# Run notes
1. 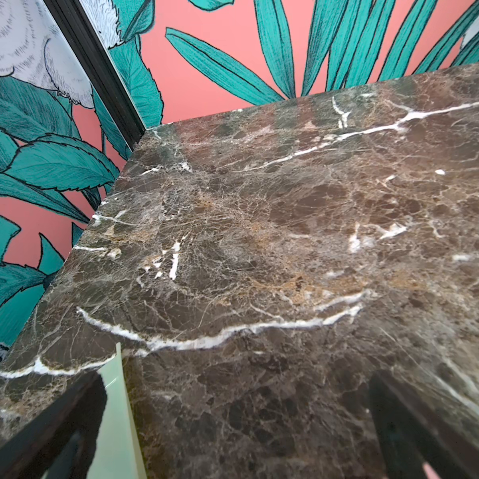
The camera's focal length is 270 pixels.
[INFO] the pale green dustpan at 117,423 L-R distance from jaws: 71 millimeters to the left
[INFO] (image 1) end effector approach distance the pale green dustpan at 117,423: 39 millimeters
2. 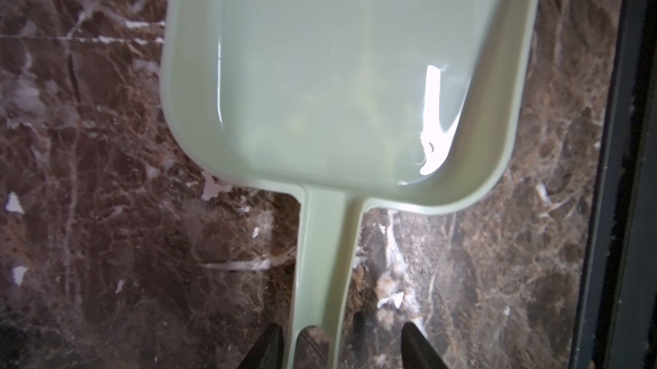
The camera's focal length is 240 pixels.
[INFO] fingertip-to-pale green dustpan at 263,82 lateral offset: 30 millimeters to the left
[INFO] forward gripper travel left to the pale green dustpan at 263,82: 49 millimeters
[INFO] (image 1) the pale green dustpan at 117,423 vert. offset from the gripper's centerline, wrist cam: 86 millimeters down
